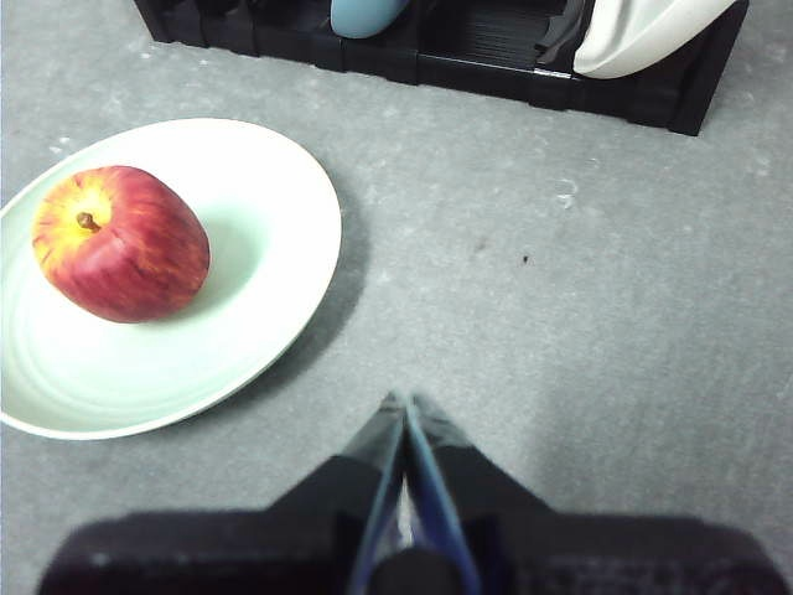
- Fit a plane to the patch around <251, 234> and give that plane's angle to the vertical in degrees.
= 82
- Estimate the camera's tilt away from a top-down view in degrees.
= 33
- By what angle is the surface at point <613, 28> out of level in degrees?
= 65
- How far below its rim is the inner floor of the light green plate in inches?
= 0.9
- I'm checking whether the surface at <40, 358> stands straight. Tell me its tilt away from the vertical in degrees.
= 72
